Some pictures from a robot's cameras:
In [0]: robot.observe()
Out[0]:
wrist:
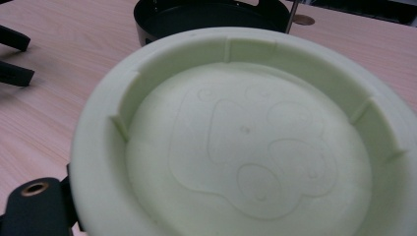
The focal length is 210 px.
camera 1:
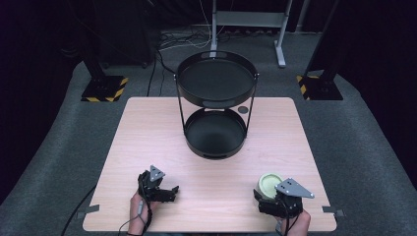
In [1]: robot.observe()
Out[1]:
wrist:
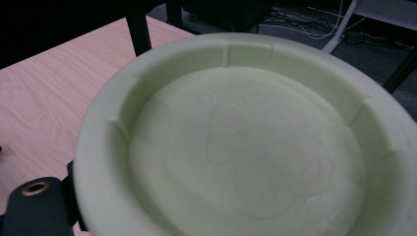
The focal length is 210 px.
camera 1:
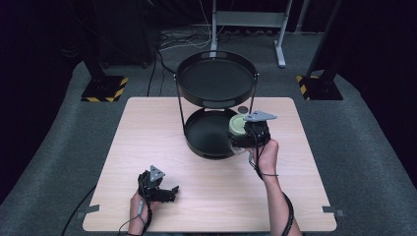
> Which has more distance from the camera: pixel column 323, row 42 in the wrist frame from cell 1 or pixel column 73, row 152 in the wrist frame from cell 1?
pixel column 323, row 42 in the wrist frame from cell 1
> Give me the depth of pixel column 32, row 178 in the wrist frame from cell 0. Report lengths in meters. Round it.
0.19
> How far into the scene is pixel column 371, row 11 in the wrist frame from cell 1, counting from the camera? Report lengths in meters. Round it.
1.42
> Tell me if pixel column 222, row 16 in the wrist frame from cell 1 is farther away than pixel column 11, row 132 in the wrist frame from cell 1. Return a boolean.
True
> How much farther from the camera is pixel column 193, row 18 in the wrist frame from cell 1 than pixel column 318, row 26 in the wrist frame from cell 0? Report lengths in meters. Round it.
1.42
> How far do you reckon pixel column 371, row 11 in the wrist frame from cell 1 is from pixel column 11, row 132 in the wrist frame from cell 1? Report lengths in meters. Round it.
1.91
